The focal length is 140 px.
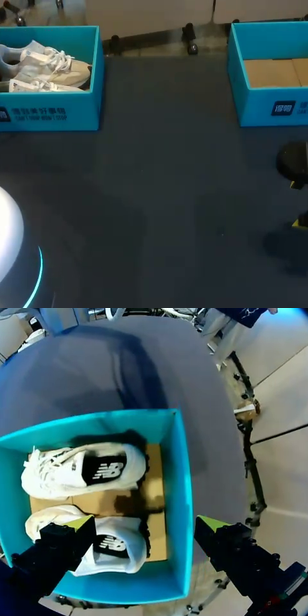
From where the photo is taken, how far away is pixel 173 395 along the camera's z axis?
1.108 feet

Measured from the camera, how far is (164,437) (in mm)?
258

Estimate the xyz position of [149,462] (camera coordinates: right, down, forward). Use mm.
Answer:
(-11, 2, 303)

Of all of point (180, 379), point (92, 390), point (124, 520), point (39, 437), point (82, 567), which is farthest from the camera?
point (180, 379)

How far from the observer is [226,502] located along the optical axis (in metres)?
0.321

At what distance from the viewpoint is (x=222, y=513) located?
0.316 metres

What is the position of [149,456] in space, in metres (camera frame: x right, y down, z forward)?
(-0.009, -0.012, 0.305)

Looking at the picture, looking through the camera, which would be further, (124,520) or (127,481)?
(124,520)

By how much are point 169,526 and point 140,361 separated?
0.446 metres

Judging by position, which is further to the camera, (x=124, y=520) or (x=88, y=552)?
(x=124, y=520)

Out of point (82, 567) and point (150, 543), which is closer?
point (82, 567)

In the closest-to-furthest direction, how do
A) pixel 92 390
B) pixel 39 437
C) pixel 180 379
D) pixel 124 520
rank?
pixel 39 437, pixel 124 520, pixel 92 390, pixel 180 379

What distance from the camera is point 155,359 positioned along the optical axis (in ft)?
1.148

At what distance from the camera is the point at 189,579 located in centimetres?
15.5

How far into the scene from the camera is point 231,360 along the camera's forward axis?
54.41 inches

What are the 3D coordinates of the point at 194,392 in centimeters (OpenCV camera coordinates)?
(11.4, -19.6, 34.8)

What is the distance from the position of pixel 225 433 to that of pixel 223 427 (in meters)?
0.016

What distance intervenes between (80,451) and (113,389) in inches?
8.46

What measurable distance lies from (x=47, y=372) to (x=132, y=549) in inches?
22.41

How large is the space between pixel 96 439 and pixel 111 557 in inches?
9.20

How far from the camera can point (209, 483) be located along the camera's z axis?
0.321m

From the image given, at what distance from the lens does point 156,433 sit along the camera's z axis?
252mm

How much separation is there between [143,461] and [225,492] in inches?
9.66
